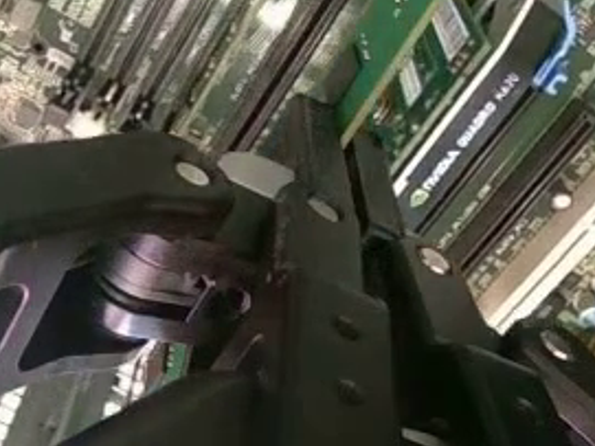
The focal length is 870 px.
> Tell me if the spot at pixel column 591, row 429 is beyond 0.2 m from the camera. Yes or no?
No
